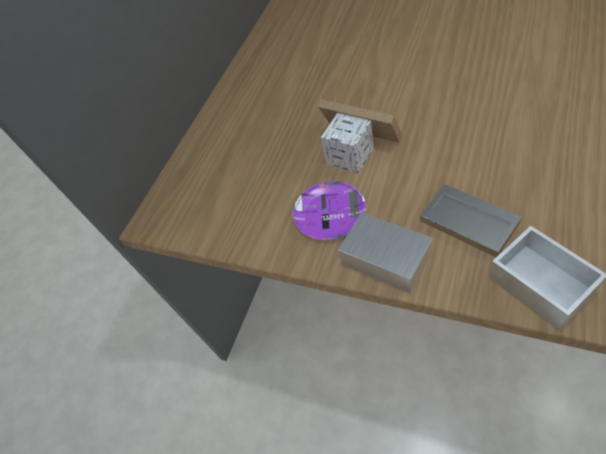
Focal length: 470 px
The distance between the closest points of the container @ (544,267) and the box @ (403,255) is 9.8 cm.
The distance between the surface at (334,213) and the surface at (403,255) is 18.2 cm.
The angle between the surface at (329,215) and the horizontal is 0°.
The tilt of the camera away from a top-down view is 37°.
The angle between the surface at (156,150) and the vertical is 0°.
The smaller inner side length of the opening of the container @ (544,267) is 7.9 cm.
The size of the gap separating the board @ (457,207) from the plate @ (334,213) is 9.9 cm.
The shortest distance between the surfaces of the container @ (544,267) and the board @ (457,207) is 1.3 cm.
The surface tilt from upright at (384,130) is 23°.
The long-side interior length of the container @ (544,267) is 11.4 cm.
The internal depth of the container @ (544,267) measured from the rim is 4.6 cm.
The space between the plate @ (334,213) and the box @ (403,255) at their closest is 0.5 cm.
